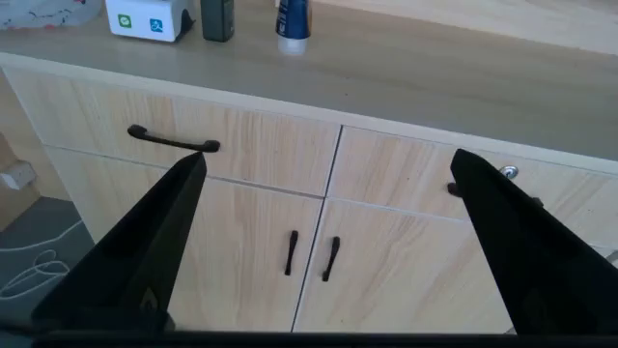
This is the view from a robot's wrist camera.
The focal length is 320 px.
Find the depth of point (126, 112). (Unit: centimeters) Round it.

About 43 cm.

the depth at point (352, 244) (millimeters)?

I'd estimate 555 mm.

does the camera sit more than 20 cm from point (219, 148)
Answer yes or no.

yes

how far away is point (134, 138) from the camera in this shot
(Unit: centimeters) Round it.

Roughly 46 cm from the viewpoint.

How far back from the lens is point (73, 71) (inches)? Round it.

It's 16 in away.

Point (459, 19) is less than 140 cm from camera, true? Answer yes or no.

yes

